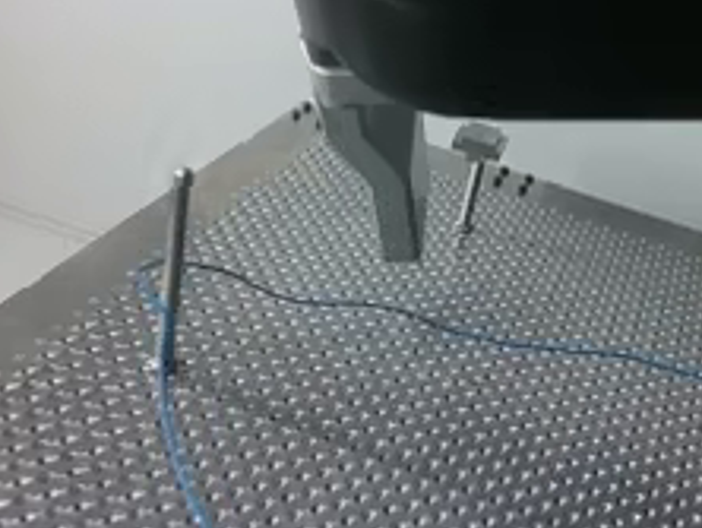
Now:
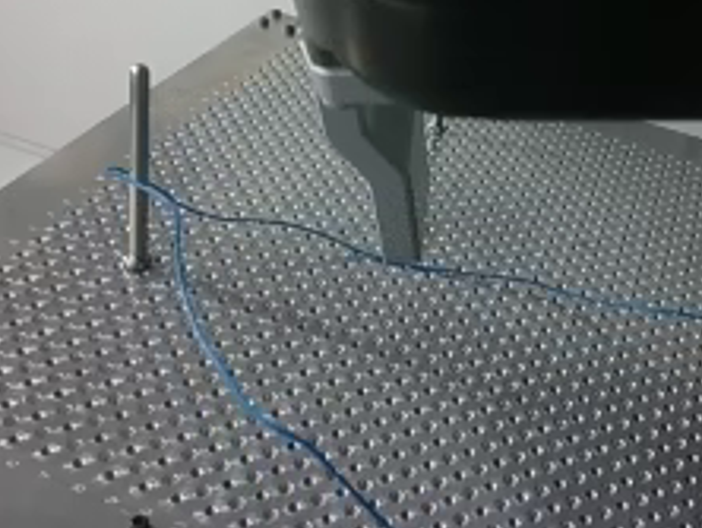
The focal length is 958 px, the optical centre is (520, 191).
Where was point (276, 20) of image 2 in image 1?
[307, 113]
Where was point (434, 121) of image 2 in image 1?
[462, 216]
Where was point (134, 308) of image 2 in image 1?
[157, 414]
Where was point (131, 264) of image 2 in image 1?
[156, 367]
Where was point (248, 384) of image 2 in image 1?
[272, 499]
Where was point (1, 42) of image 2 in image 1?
[26, 122]
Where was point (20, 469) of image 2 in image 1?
out of view
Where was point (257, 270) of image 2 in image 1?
[283, 375]
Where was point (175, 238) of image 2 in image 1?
[200, 340]
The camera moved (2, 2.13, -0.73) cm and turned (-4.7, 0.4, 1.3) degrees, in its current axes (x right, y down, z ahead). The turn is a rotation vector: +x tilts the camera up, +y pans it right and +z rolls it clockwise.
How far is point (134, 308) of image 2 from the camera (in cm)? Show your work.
Same point in image 1: (157, 414)
Lens distortion: small
Without the rotation = (157, 414) rotated by (4.7, -0.4, -1.3) degrees = (159, 341)
Parallax in y = 341 − 308 = 33 px
Pixels from centre = 341 − 191 = 150 px
Depth = (focal length × move down − pixels from centre × move ahead) / parallax = (958 × 2.13 − 150 × (-0.73)) / 33 = (2040.54 − (-109.5)) / 33 = 2150.04 / 33 = 65.2 cm
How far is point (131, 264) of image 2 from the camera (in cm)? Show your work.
Same point in image 1: (156, 367)
Lens distortion: small
Without the rotation = (156, 367) rotated by (4.7, -0.4, -1.3) degrees = (156, 295)
Parallax in y = 295 − 264 = 31 px
Pixels from centre = 295 − 191 = 104 px
Depth = (focal length × move down − pixels from centre × move ahead) / parallax = (958 × 2.13 − 104 × (-0.73)) / 31 = (2040.54 − (-75.92)) / 31 = 2116.46 / 31 = 68.3 cm
